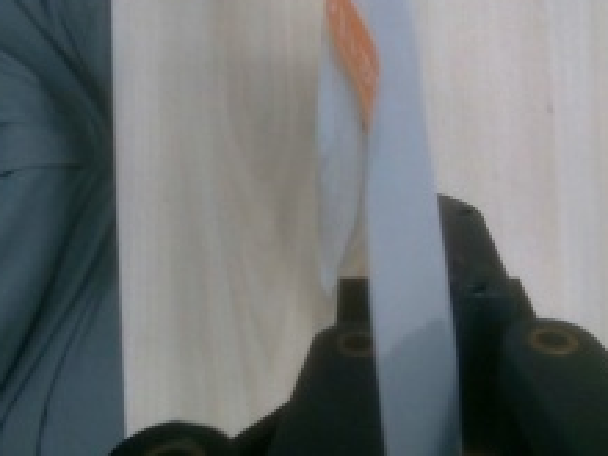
Compute the depth of pixel 487,274 in camera coordinates. I need it in mm. Tell me briefly. -> 84 mm.
the depth at pixel 562,407 in mm? Answer in a sentence. -> The depth is 59 mm.
Calculate the distance from pixel 487,274 to pixel 509,6. I need it in mm. Tell me briefly. -> Close to 211 mm.
Depth check: which is nearer the camera, pixel 509,6 or pixel 78,205? Answer in a sentence. -> It's pixel 509,6.
Compute the depth of pixel 357,313 in camera coordinates. I need it in mm. Tell me briefly. -> 87 mm.
